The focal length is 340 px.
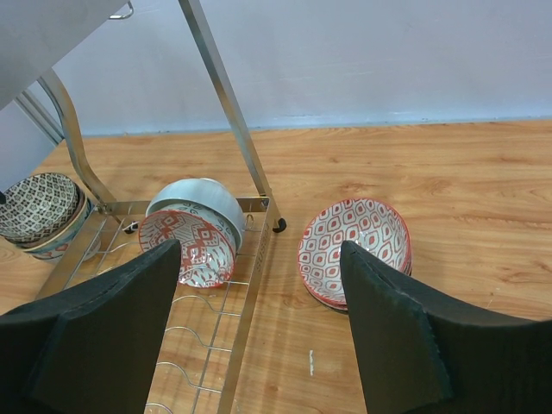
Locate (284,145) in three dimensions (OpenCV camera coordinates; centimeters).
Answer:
(2.0, -10.9, 61.8)

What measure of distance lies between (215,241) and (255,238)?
0.08 m

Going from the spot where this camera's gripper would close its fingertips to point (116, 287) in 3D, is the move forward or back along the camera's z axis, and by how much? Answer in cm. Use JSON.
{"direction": "back", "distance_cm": 5.8}

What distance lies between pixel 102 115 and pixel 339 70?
22.49 inches

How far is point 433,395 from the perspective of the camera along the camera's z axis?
0.07 m

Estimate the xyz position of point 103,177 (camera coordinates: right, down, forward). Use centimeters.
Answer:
(-35.3, -5.7, 69.4)

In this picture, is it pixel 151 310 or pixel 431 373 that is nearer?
pixel 431 373

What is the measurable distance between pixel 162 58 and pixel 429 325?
0.69 metres

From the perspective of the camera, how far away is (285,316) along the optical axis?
403 mm

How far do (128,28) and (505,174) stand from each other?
664 mm

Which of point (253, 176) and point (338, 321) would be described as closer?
point (338, 321)

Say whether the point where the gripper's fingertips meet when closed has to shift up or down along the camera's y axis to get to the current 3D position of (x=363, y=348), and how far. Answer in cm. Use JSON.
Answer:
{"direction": "down", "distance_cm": 2.9}

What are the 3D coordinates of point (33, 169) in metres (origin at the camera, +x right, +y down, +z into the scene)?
(-0.604, -0.089, 0.834)

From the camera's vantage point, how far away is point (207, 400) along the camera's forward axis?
1.184 feet

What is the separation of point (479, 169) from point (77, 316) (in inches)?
20.93

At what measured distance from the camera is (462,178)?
472mm

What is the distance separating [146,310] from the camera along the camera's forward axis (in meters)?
0.11

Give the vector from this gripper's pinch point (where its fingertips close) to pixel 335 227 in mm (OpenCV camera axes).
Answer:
(79, 7, 242)

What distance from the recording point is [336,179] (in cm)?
53.0

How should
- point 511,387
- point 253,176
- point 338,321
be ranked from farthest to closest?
point 253,176 > point 338,321 > point 511,387

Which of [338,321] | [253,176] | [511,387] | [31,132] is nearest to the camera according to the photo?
[511,387]

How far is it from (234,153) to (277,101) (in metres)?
0.13

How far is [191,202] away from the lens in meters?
0.36

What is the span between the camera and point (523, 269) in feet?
1.21

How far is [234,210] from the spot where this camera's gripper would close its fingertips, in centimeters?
23.2

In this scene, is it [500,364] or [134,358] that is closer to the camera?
[500,364]

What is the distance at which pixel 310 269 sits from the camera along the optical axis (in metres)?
0.37
